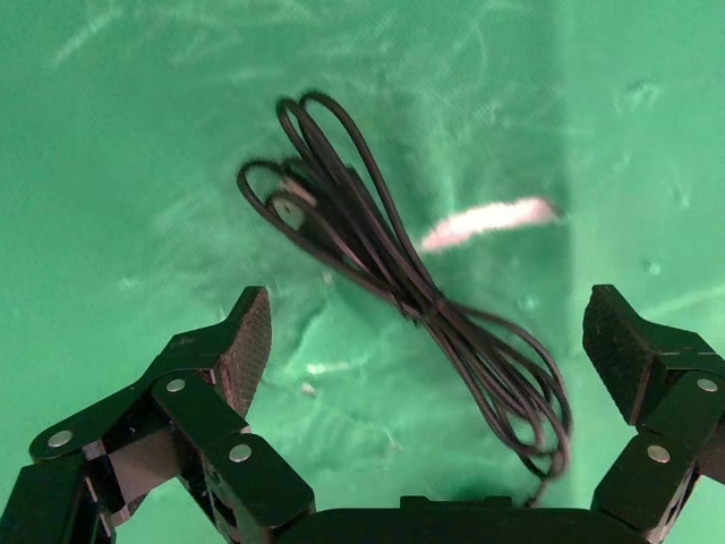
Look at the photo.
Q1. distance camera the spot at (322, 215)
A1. Roughly 165 mm

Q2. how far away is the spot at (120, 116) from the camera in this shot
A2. Roughly 156 mm

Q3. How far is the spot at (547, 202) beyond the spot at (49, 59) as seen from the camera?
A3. Roughly 24 mm

